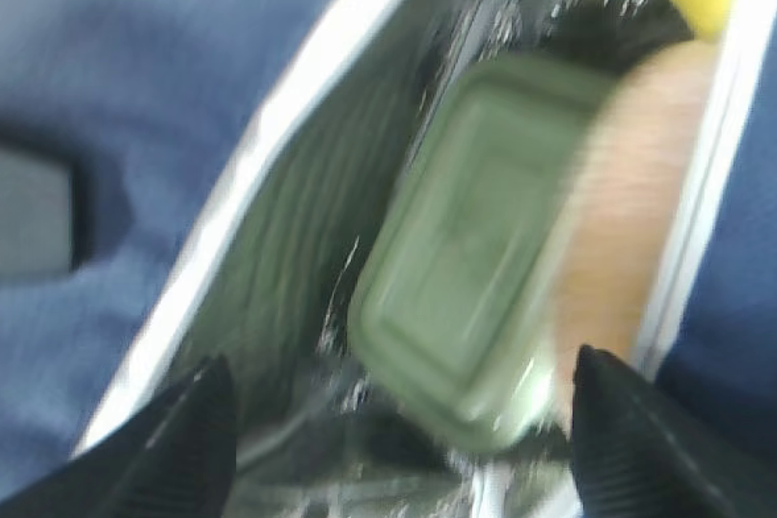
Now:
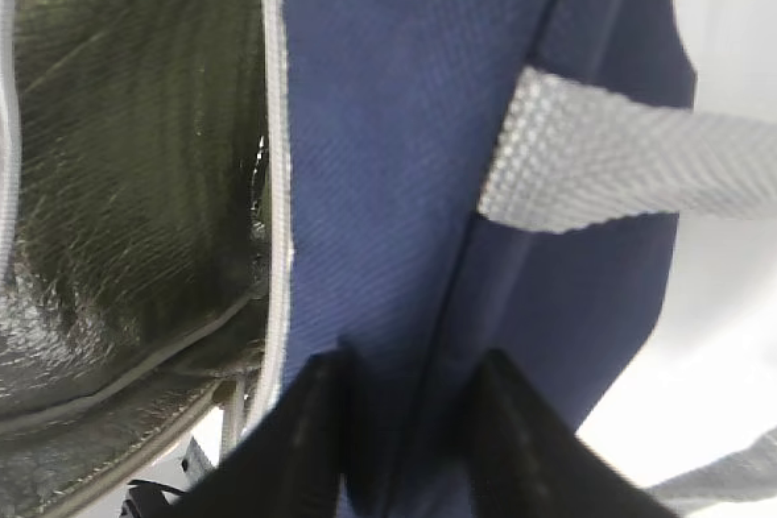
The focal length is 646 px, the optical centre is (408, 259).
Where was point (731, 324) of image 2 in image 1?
out of view
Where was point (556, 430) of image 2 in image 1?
on the gripper
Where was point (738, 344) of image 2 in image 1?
out of view
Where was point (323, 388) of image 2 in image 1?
on the gripper
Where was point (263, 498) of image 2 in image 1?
on the gripper
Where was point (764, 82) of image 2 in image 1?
out of view
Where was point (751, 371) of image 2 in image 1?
out of view
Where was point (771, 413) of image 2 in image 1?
out of view
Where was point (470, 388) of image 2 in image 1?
on the gripper
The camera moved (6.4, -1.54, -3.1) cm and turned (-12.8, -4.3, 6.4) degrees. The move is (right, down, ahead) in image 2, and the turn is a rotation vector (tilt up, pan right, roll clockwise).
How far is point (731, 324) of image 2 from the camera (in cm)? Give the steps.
In image 1: out of view, so can't triangulate
Estimated depth ≈ 22.1 cm
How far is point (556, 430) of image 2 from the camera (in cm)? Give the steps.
In image 1: it moves with the camera, so can't triangulate
Estimated depth ≈ 8.9 cm
